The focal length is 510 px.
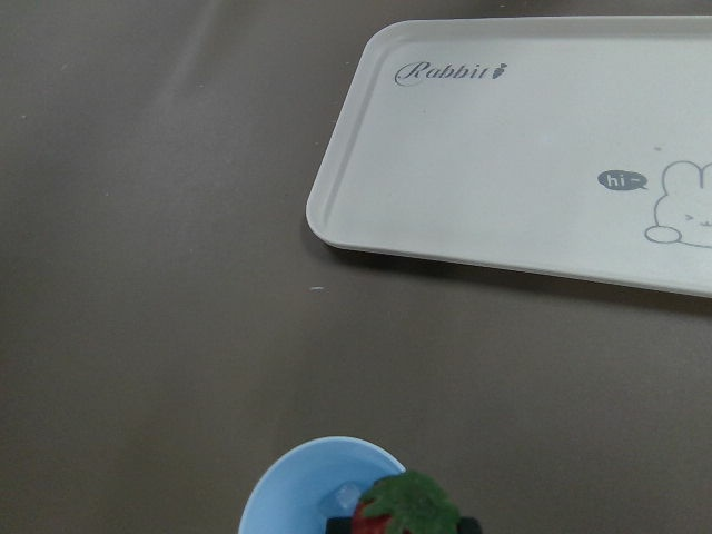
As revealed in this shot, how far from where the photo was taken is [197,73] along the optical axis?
0.488 meters

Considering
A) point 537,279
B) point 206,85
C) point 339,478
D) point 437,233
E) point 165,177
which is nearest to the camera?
point 339,478

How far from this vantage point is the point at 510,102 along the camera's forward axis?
382mm

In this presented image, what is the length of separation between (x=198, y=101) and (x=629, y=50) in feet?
1.171

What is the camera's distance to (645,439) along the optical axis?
25.9cm

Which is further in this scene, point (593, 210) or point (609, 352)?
point (593, 210)

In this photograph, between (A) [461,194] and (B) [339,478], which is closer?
(B) [339,478]

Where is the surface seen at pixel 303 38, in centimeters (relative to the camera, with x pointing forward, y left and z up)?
(47.6, 5.0, 21.0)

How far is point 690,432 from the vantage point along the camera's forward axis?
10.08 inches

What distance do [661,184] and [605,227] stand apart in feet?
0.154

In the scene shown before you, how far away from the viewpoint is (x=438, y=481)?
0.273 meters

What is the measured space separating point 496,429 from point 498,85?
25.6cm

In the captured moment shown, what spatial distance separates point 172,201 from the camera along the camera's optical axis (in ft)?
1.364

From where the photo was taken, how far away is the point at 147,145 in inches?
17.98

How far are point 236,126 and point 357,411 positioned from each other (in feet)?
0.881

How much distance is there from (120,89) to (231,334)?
0.310m

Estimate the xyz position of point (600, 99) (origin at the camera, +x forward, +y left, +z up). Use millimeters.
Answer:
(364, -172, 117)

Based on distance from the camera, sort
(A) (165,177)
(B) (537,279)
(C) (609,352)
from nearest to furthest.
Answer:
1. (C) (609,352)
2. (B) (537,279)
3. (A) (165,177)

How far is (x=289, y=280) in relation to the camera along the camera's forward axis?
13.93 inches

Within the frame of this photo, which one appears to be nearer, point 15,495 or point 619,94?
point 15,495

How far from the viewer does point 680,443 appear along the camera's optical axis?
0.836 ft

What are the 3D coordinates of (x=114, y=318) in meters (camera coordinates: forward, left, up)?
(0.374, 0.177, -0.039)

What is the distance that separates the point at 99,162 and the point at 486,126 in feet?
1.103
